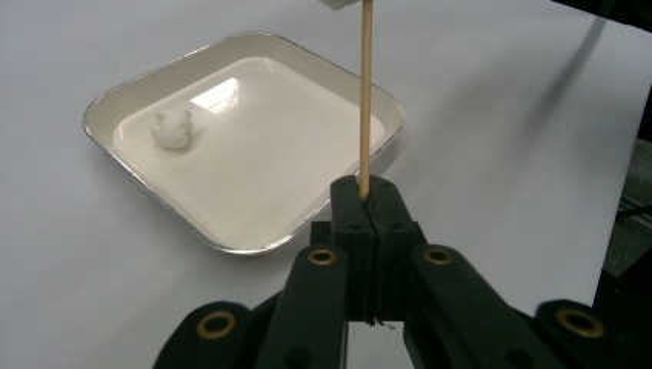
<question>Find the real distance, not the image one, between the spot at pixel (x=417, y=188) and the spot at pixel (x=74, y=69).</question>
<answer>Roughly 25.5 cm.</answer>
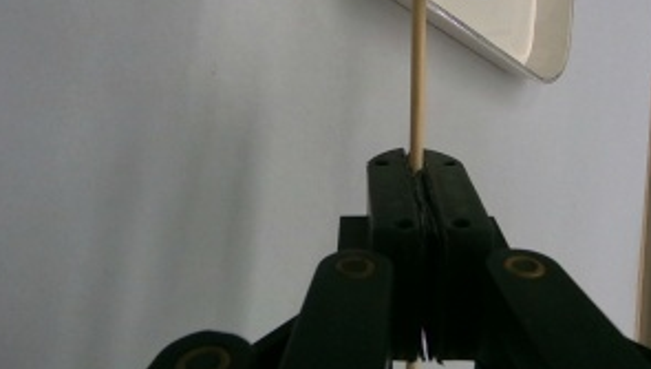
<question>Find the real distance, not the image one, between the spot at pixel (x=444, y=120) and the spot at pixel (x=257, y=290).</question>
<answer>Roughly 10.4 cm.</answer>
